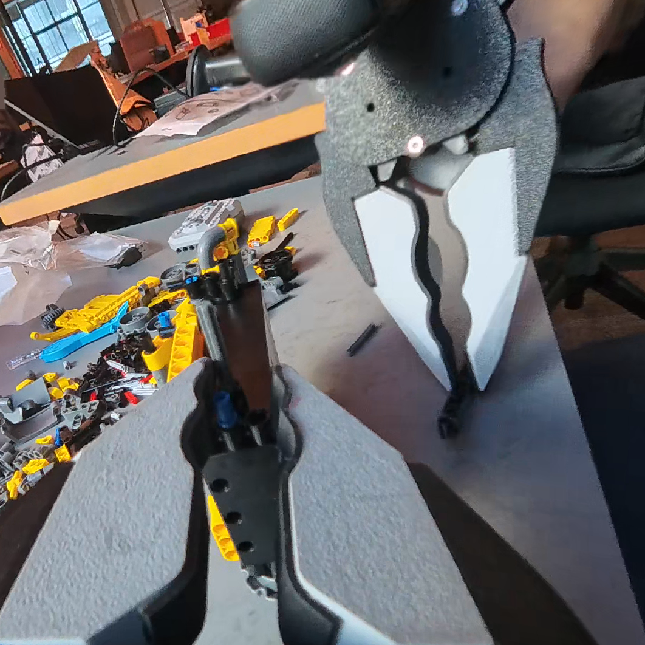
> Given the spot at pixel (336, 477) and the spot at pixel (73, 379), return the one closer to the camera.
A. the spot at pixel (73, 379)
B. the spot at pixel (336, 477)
B
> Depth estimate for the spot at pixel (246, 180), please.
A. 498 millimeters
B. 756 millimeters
B
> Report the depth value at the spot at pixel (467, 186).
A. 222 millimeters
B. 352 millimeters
A
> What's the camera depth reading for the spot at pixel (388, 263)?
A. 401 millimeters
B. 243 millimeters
B
